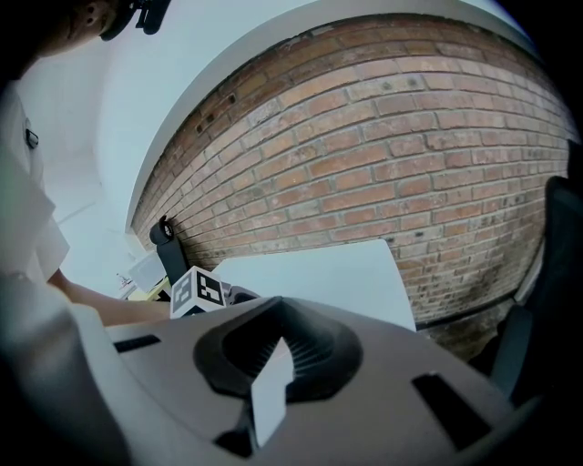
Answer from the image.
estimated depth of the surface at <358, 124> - 11 in
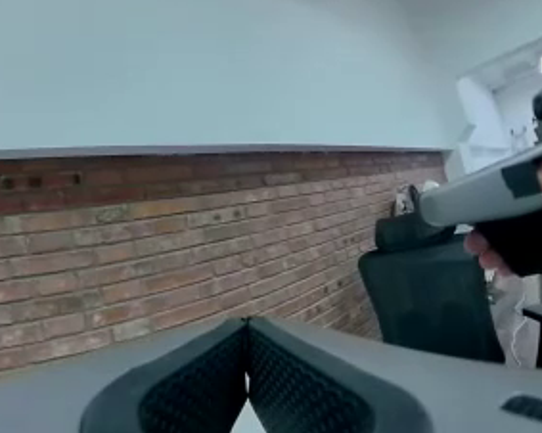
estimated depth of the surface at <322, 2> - 58 in
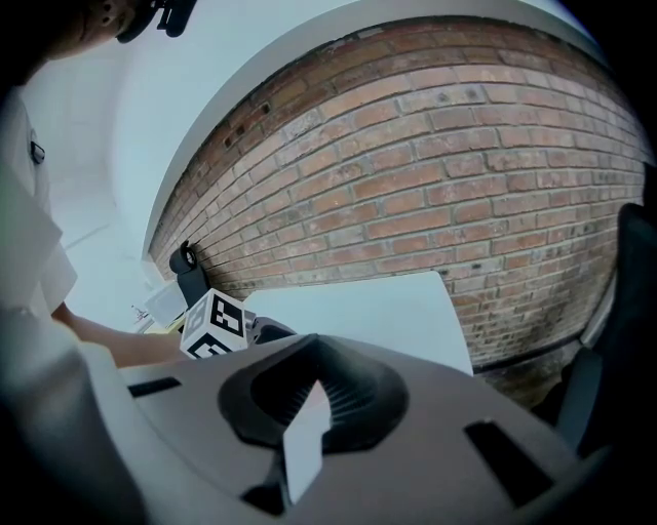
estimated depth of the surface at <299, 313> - 19 in
